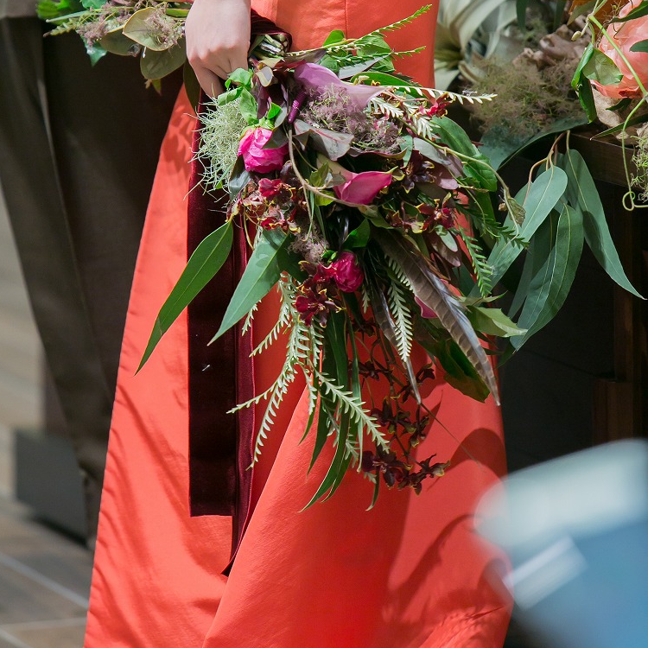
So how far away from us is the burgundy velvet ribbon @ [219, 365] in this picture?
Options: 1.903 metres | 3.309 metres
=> 1.903 metres
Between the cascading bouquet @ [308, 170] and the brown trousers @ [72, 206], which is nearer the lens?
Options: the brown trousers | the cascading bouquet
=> the cascading bouquet
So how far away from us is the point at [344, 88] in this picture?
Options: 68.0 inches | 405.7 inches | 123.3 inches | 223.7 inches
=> 68.0 inches
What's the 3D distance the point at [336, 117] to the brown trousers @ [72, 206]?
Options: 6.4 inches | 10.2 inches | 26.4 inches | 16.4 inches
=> 26.4 inches
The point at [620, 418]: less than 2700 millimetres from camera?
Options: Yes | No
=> Yes
